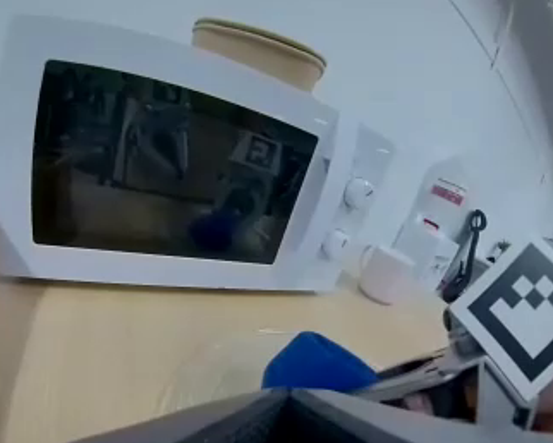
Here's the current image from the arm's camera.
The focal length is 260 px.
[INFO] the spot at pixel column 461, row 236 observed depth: 1.964 meters
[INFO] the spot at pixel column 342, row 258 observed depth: 0.379 meters
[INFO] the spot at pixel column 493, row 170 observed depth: 1.861 meters
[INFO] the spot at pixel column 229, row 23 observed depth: 0.264 meters
